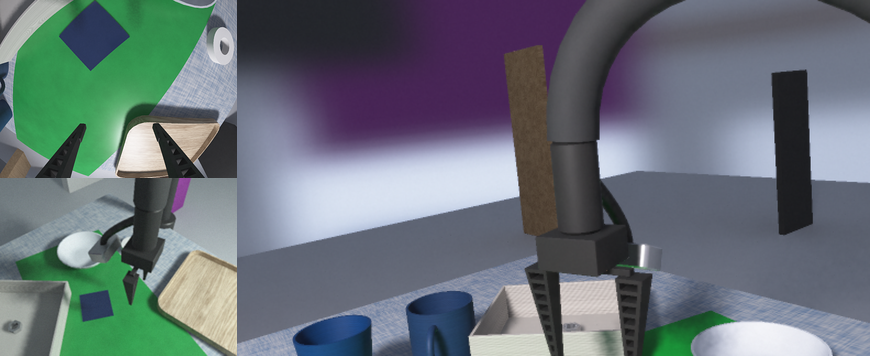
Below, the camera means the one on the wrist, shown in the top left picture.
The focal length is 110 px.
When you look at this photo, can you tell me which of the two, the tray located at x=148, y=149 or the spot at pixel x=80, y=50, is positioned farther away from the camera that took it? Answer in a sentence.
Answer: The tray located at x=148, y=149 is farther.
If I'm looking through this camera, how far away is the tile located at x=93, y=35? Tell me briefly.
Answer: Somewhere near 14.4 centimetres.
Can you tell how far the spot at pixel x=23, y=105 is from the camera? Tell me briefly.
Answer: Estimated at 19.3 centimetres.
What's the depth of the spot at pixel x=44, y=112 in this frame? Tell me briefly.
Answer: Maybe 19.7 centimetres.
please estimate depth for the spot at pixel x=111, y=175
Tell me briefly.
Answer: About 135.5 centimetres from the camera.
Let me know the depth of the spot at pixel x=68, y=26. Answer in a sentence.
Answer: The depth is 13.8 centimetres.
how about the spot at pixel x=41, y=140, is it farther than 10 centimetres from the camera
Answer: Yes
